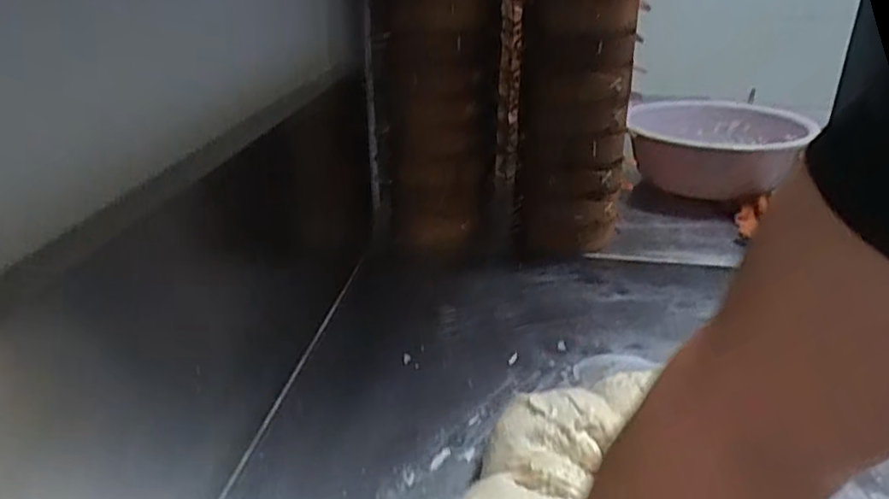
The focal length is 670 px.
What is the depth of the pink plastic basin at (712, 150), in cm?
145.3
